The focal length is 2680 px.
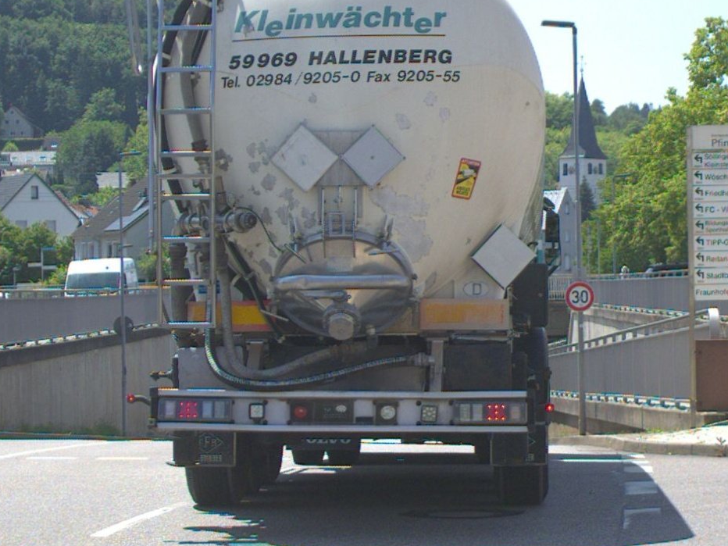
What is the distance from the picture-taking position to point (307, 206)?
16.0 meters

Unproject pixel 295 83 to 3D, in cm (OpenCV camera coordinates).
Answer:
(-41, -112, 1605)

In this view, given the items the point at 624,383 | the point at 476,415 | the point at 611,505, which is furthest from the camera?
the point at 624,383

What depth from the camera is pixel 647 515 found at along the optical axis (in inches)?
699

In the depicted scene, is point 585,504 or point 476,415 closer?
point 476,415

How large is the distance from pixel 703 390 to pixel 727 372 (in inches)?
203

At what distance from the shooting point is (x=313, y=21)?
16084 mm

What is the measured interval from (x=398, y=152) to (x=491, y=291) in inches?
50.4

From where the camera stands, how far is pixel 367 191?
16.0 metres

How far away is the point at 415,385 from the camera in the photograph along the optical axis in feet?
54.6

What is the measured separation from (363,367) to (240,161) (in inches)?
57.8

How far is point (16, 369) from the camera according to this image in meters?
56.7

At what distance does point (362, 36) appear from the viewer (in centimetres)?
1603

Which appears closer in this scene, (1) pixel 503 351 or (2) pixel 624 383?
(1) pixel 503 351

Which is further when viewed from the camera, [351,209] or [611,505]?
[611,505]

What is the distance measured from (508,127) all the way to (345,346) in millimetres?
3065

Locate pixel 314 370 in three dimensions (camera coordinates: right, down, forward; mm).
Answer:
(-301, 584, 16141)

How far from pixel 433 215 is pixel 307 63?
1174 millimetres

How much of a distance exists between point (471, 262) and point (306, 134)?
1319mm

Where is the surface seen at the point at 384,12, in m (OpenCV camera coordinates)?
(0.12, -1.55, 16.07)

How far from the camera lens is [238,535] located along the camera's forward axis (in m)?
16.6

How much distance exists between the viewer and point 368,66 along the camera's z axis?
52.5ft

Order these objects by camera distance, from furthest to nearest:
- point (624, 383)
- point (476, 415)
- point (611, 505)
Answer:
point (624, 383) → point (611, 505) → point (476, 415)
